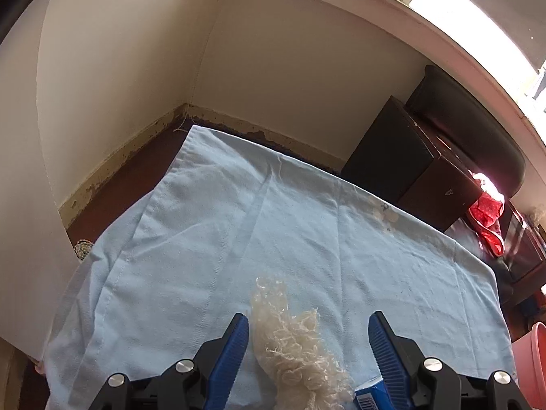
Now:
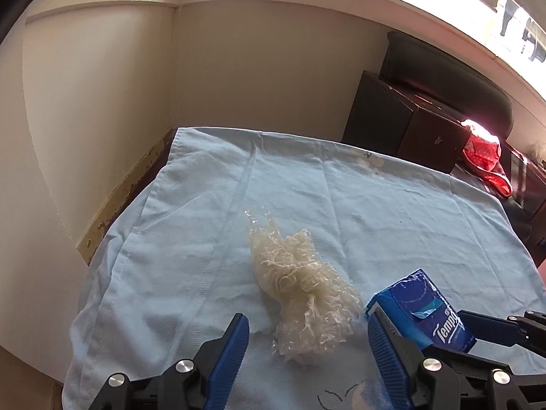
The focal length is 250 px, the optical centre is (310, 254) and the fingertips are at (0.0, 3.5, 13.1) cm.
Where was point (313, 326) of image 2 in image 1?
out of view
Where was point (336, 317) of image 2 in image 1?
out of view
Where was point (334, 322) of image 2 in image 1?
out of view
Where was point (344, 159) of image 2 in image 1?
[360, 206]
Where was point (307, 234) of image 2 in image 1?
[317, 317]
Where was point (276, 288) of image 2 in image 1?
[277, 375]
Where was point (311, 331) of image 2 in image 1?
out of view
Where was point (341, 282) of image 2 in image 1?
[341, 377]
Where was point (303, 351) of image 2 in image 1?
out of view
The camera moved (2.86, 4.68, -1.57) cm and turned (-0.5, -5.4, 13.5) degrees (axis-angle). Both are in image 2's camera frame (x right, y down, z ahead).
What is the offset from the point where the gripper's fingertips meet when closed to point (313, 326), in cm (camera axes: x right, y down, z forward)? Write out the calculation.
Same point in image 1: out of view, so can't triangulate
Depth by eye: about 12.6 cm
Right of the camera = (x - centre x) * depth / focal length = (313 - 310) * 12.6 / 250 = 0.2 cm
Down from the camera = (y - centre y) * depth / focal length = (326 - 254) * 12.6 / 250 = 3.6 cm
Offset = (right, down, depth) - fingertips = (0.2, 3.6, 12.6) - (0.0, 3.5, 13.1) = (0.2, 0.1, -0.5) cm
Between the fingers? yes
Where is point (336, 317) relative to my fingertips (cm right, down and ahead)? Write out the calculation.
Same point in image 1: out of view, so can't triangulate
Depth by eye: about 13.1 cm
Right of the camera = (x - centre x) * depth / focal length = (336 - 310) * 13.1 / 250 = 1.4 cm
Down from the camera = (y - centre y) * depth / focal length = (317 - 254) * 13.1 / 250 = 3.3 cm
Offset = (right, down, depth) - fingertips = (1.4, 3.3, 13.1) - (0.0, 3.5, 13.1) = (1.4, -0.2, 0.0) cm
Between the fingers? yes
